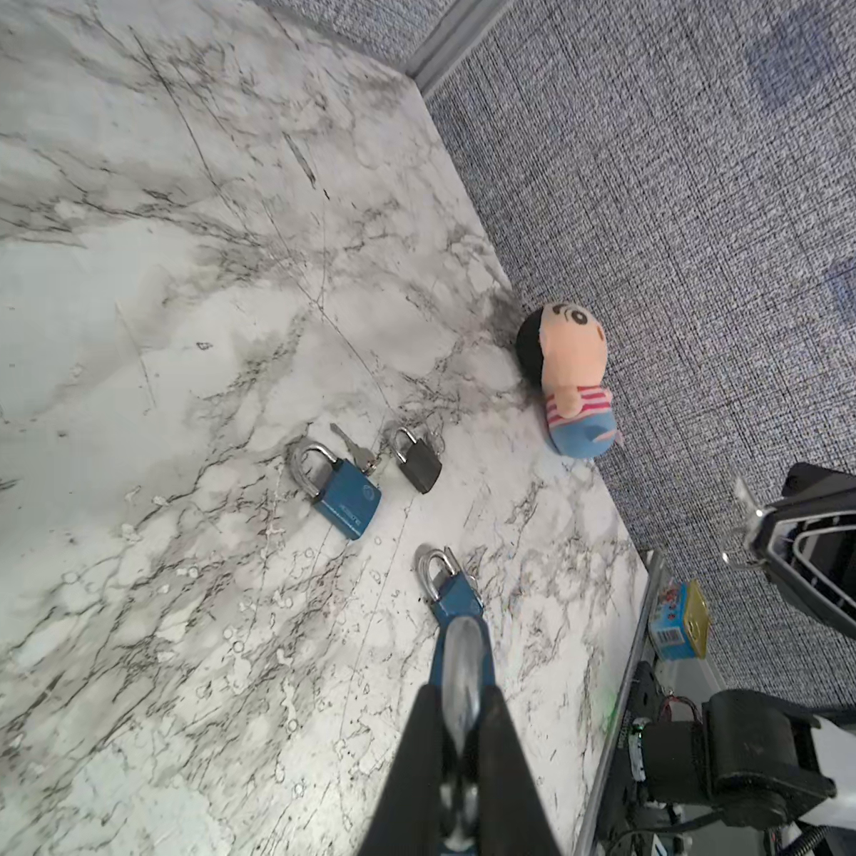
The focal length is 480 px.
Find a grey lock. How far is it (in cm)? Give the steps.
Position in the image: (417, 461)
Opposite edges: (395, 429), (434, 483)
Span in pixels = √((434 - 395)² + (483 - 429)²) = 67 px
Physical span ≈ 5.0 cm
Depth = focal length · physical span / span in pixels = 480 · 5.0 / 67 = 35.8 cm
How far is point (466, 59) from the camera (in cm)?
64.6
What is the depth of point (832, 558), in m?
0.209
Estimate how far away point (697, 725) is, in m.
0.439
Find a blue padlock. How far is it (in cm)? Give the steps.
Position in the image: (346, 497)
Opposite edges: (315, 503), (352, 463)
Span in pixels = √((352 - 315)² + (503 - 463)²) = 54 px
Physical span ≈ 3.4 cm
Depth = focal length · physical span / span in pixels = 480 · 3.4 / 54 = 30.2 cm
